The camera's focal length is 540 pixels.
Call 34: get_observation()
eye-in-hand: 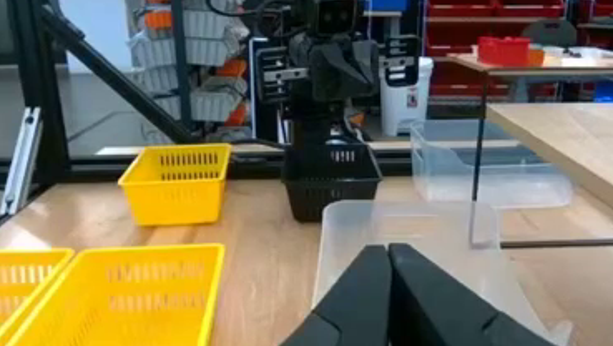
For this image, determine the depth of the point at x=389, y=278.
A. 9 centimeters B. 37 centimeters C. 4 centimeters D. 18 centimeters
A.
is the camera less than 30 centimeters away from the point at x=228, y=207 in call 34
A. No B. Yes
A.
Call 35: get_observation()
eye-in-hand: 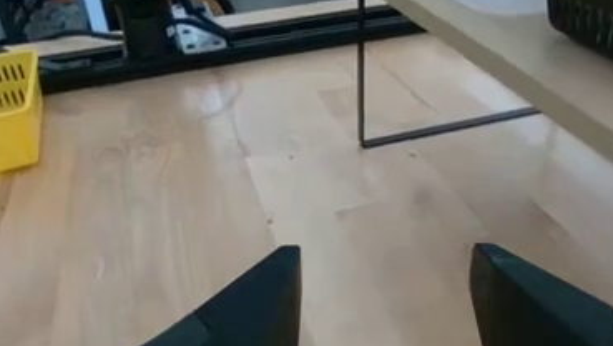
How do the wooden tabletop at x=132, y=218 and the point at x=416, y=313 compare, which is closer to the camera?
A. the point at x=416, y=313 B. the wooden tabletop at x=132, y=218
A.
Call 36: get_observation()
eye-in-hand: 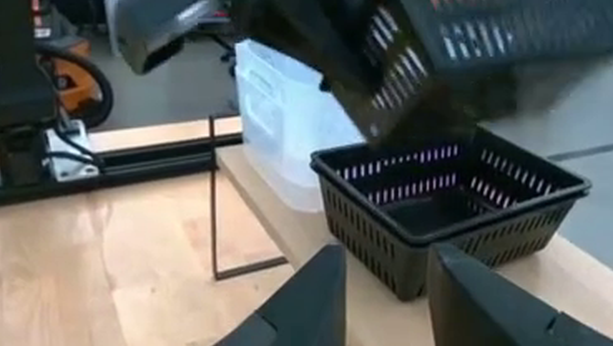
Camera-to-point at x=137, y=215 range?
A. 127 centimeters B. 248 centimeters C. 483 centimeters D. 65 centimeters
D.
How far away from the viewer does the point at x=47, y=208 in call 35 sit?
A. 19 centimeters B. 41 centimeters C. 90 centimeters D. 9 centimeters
B.
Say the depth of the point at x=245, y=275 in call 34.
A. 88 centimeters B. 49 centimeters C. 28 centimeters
B.
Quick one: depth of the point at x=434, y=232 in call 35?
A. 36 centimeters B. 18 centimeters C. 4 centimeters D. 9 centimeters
A.
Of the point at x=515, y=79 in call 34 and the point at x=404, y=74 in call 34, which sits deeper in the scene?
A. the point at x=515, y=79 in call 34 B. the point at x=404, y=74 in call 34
A.
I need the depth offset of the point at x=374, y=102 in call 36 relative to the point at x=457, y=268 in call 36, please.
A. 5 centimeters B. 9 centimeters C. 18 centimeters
C.
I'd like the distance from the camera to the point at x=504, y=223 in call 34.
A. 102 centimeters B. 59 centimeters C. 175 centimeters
B.
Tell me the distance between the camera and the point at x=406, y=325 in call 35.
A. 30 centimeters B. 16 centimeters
A.
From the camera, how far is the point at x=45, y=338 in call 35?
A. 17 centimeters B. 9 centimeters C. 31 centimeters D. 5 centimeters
C.
